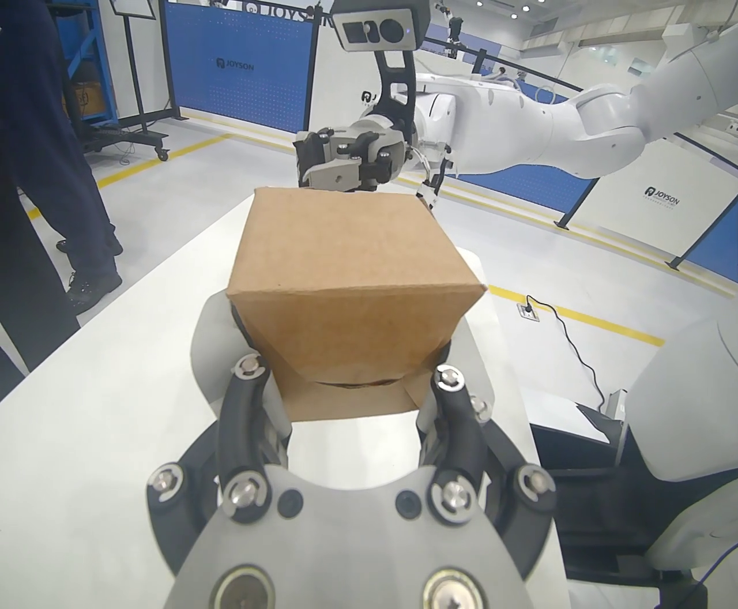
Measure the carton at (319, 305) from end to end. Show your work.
True span: about 7.5 cm
Endpoints: (230, 301), (466, 312)
Span in the image = sqrt((466 - 230)^2 + (312 - 301)^2) = 236 px
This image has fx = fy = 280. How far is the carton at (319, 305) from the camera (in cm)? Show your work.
Depth = focal length * true span / span in the image = 280 * 7.5 / 236 = 8.9 cm
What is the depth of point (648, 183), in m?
2.479
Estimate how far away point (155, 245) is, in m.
1.407
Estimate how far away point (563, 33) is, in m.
3.342
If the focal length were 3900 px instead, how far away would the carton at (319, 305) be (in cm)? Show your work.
Depth = focal length * true span / span in the image = 3900 * 7.5 / 236 = 123.9 cm
